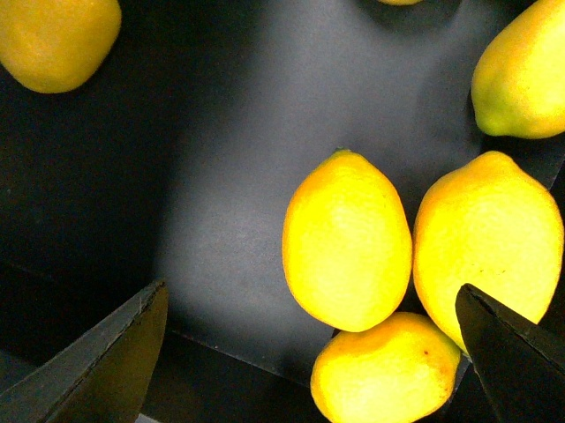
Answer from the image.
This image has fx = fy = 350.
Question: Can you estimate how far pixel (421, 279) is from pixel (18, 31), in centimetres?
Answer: ~23.9 centimetres

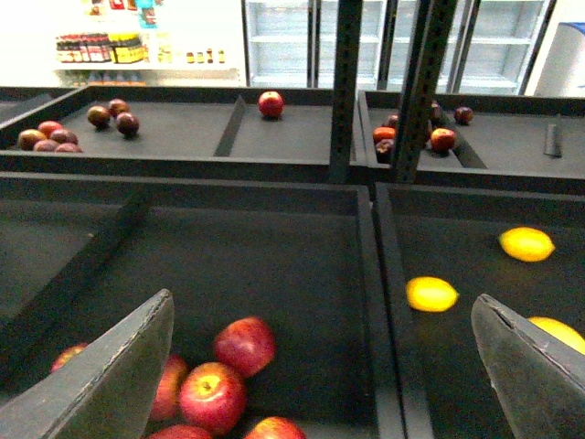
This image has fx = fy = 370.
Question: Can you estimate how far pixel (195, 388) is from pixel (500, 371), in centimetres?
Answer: ~42.0 centimetres

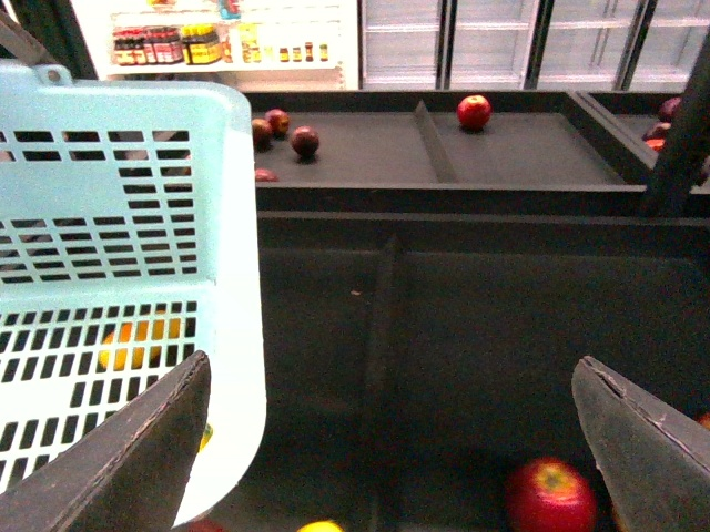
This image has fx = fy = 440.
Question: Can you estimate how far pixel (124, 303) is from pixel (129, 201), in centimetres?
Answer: ~10.2 centimetres

